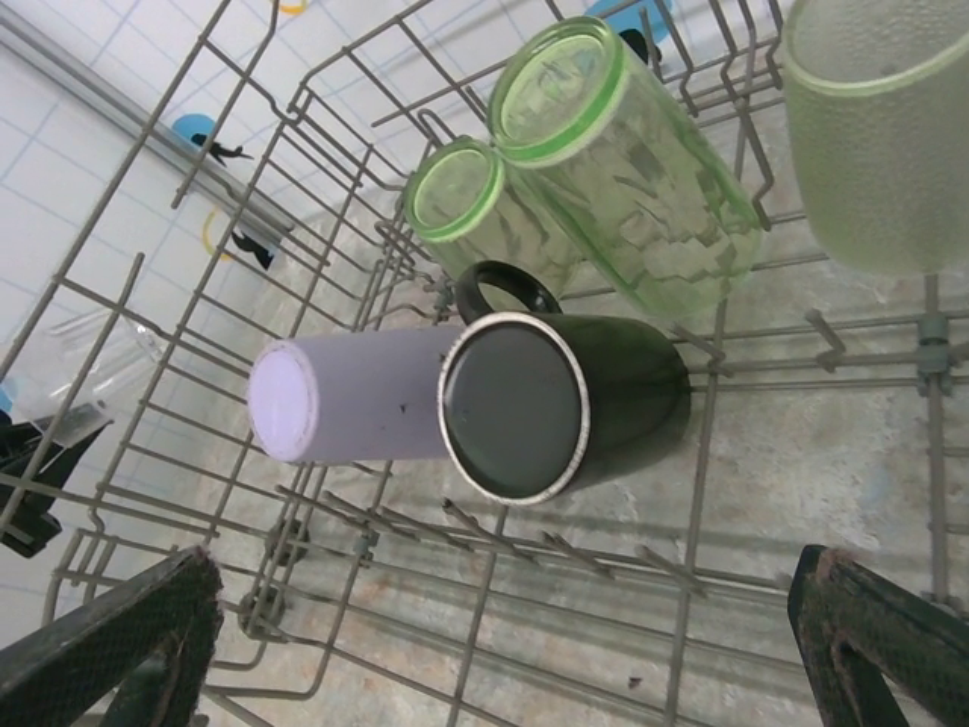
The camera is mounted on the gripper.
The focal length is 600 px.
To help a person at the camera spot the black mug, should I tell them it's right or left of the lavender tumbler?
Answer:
Right.
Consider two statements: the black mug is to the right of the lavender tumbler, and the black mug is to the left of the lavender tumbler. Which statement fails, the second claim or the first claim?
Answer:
The second claim.
